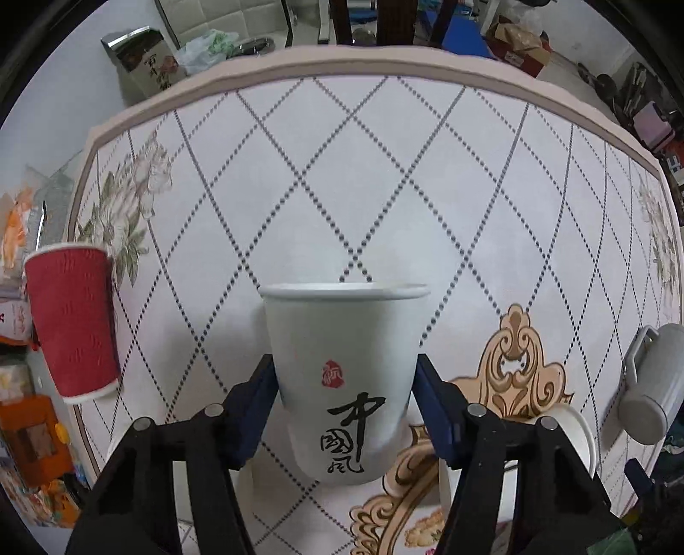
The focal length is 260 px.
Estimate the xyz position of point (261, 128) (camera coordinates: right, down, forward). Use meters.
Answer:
(-0.062, -0.121, 0.162)

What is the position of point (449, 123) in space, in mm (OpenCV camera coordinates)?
(79, -126, 157)

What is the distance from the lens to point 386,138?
15.8cm

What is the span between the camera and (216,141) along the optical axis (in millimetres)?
164

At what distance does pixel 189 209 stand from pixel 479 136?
224 millimetres

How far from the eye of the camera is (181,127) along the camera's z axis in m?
0.167

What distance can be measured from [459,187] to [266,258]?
0.438ft

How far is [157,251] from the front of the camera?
0.523 ft

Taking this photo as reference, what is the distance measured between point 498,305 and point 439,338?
46mm

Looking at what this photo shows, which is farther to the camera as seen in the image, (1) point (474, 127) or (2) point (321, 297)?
(1) point (474, 127)

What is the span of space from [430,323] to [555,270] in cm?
11.1

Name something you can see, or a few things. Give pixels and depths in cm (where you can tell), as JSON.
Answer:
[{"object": "patterned tablecloth", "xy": [342, 170], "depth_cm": 15.7}, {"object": "red ribbed paper cup", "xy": [72, 325]}]

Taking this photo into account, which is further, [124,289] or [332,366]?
[124,289]

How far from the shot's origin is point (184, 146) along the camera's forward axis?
16.5 centimetres

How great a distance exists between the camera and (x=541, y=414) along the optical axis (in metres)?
0.139

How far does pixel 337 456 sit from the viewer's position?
0.092m

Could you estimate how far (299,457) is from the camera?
0.102 m
